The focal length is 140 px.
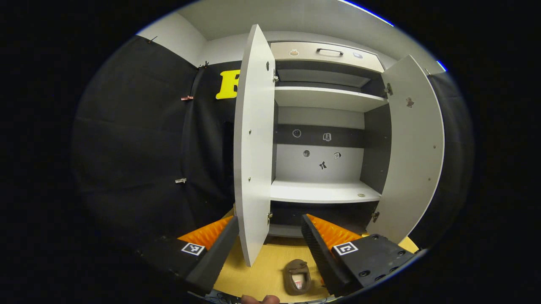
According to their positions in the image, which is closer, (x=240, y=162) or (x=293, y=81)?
(x=240, y=162)

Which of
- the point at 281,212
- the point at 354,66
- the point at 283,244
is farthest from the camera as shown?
the point at 281,212

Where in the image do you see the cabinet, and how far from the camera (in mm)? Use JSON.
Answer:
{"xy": [325, 192], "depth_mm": 515}

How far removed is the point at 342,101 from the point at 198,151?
1.04 meters

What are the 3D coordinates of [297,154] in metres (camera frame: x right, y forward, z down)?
(0.145, 0.715, 0.004)

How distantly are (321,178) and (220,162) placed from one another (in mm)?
733

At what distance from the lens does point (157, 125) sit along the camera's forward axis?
63.4 cm

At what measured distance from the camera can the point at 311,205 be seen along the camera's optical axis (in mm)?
693

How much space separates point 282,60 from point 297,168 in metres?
0.61

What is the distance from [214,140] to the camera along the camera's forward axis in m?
0.97

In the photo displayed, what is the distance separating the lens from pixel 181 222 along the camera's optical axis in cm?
76.3

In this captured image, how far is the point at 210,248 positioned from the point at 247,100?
9.08 inches

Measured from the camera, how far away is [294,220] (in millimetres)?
568

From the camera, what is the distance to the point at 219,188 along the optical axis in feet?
3.33

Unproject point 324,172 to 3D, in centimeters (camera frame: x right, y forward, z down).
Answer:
(30.0, 69.7, 11.5)

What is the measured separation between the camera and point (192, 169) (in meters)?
0.92

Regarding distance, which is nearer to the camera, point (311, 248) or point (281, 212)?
point (311, 248)

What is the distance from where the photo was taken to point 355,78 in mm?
484
